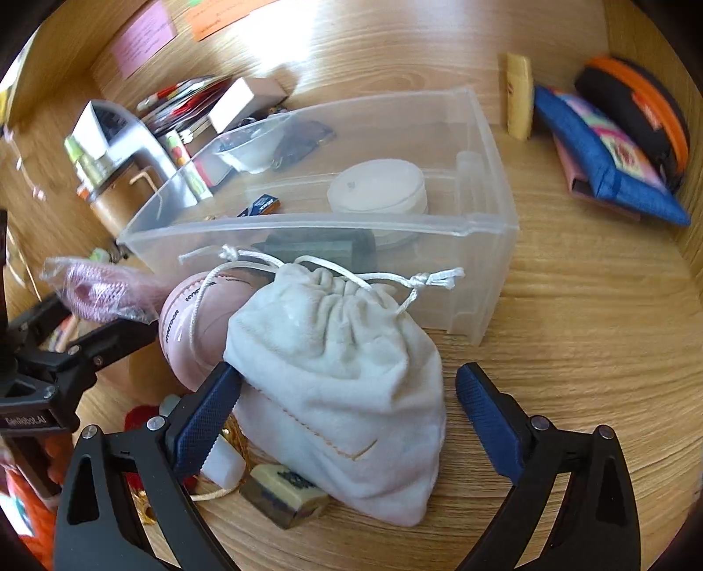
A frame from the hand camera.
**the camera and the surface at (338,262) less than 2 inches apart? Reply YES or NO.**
NO.

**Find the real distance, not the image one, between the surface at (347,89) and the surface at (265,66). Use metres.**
0.117 metres.

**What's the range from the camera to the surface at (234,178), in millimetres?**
318 millimetres.

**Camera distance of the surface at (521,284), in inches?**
5.3 inches.

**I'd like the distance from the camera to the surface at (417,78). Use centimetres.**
23.6 centimetres.

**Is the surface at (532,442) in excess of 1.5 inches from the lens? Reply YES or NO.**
YES.

